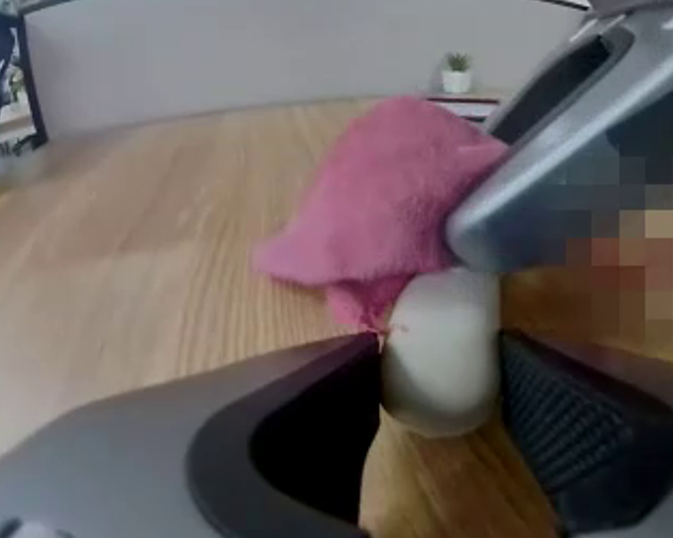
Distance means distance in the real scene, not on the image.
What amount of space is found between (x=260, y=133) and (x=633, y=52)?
1.419 ft

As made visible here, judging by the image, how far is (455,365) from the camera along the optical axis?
9.9cm

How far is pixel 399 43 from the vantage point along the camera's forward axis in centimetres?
53.5

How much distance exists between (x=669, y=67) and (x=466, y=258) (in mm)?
77

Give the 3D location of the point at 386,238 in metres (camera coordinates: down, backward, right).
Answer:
(-0.009, -0.100, 0.015)

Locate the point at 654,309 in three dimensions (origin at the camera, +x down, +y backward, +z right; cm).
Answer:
(3.4, -12.4, 16.5)

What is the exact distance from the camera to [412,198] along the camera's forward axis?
9.6 cm

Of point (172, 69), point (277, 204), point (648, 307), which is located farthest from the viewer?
point (172, 69)

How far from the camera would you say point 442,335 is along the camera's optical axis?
0.100m

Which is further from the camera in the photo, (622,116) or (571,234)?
(571,234)

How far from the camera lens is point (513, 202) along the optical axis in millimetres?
74

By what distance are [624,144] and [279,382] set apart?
100mm

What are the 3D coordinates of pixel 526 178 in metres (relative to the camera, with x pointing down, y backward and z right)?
(-0.022, -0.070, 0.047)

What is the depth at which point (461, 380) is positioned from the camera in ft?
0.324

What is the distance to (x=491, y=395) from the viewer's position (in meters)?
0.099

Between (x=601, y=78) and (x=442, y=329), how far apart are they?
91mm

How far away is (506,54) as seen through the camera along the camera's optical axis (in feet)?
1.870

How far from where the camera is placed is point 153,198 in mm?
294

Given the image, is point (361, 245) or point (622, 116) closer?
point (622, 116)

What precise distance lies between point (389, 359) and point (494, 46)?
2.510 feet

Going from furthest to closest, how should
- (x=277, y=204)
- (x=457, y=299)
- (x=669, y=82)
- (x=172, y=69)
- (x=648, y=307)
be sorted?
(x=172, y=69) > (x=277, y=204) > (x=648, y=307) > (x=457, y=299) > (x=669, y=82)

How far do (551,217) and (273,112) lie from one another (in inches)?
21.15

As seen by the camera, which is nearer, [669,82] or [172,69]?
[669,82]
